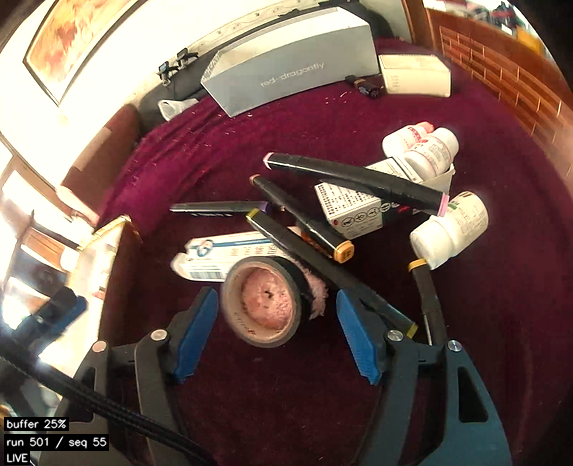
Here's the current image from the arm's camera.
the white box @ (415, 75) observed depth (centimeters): 19
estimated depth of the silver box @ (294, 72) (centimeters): 27
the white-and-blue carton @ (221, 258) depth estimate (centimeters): 18
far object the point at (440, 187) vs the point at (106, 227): point at (106, 227)
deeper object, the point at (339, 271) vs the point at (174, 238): point at (174, 238)
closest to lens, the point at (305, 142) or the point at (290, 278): point at (290, 278)
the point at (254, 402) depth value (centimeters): 13
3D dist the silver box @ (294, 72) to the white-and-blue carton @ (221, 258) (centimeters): 30
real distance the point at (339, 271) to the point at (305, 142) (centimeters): 17
